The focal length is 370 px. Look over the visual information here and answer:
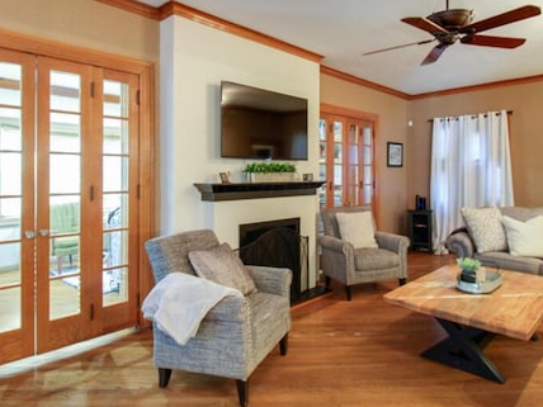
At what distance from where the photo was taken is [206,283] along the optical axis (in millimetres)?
2203

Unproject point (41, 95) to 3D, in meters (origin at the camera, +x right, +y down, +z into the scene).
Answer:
(-1.61, -0.76, 2.61)

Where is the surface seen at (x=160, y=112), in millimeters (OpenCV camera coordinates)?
(-945, -786, 3153)

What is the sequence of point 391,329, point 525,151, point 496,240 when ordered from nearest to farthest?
1. point 391,329
2. point 496,240
3. point 525,151

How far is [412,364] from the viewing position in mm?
2595

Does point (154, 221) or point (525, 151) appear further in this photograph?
point (525, 151)

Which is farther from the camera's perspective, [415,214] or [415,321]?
[415,214]

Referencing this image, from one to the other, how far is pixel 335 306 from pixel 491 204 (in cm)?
323

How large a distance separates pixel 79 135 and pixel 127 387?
1.78m

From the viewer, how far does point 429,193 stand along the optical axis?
20.4 feet

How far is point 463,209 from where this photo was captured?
415 cm

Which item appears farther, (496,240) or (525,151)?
(525,151)

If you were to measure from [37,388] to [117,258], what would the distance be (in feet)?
3.28

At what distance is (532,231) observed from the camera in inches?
148

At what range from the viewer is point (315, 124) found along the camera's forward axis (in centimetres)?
428

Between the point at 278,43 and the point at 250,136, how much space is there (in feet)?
3.52

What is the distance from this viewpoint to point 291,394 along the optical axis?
2272 millimetres

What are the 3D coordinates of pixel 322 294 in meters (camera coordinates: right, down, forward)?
(0.55, 0.97, 4.01)

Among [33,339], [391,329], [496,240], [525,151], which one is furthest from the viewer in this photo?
[525,151]

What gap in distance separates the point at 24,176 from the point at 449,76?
512 centimetres

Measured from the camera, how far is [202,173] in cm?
328

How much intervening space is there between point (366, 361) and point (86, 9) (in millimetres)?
3292

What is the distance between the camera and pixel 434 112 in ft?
19.9
